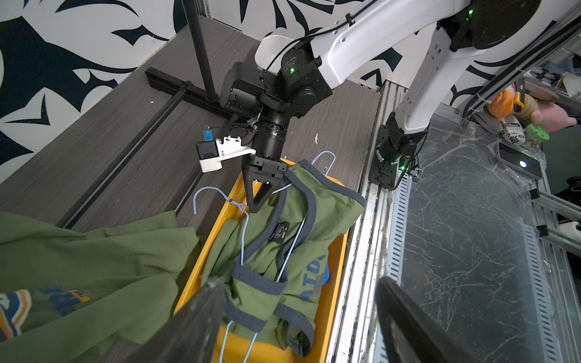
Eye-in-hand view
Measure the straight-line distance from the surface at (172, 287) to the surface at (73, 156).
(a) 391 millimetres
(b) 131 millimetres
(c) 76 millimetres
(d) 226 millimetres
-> (a)
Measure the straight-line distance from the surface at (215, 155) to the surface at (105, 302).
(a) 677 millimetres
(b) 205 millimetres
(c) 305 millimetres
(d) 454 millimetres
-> (b)
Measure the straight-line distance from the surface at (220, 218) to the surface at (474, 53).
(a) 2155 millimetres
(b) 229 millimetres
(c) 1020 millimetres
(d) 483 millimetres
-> (d)
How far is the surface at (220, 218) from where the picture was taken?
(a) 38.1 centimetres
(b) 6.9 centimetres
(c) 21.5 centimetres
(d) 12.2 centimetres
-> (a)
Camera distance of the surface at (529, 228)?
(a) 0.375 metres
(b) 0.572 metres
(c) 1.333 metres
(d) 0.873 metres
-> (b)
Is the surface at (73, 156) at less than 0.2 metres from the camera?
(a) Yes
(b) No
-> (b)
